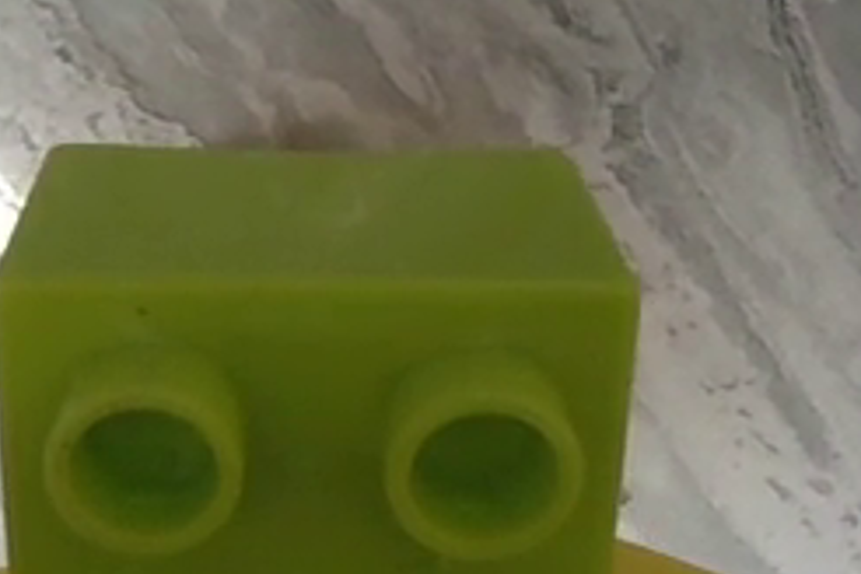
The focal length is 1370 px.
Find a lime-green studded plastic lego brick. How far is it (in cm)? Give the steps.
Location: (313, 390)
Endpoints: (12, 547), (610, 547)
Size in the image = 610 - 12 = 598 px
Physical size: about 3.0 cm
Distance from the camera = focal length * physical size / size in the image = 1370 * 3.0 / 598 = 6.9 cm
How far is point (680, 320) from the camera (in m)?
0.133
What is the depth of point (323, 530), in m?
0.068
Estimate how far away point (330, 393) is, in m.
0.066
